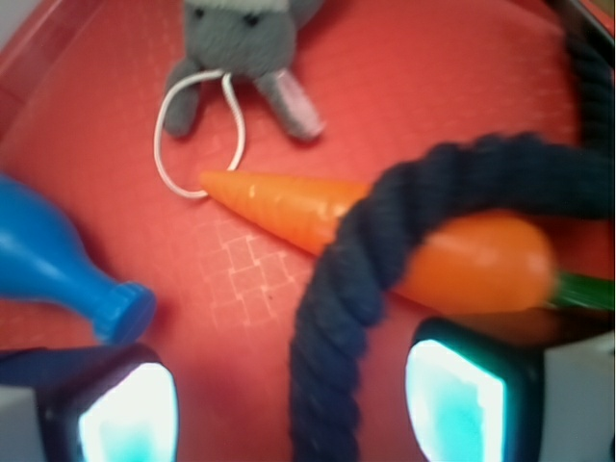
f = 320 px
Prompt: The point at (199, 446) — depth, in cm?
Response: 8.9 cm

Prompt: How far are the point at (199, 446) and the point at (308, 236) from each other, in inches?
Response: 2.7 in

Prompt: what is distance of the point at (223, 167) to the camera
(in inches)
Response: 4.3 in

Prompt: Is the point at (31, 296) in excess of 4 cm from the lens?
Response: yes

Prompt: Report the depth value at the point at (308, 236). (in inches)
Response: 3.2 in

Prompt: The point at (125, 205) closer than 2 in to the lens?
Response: no

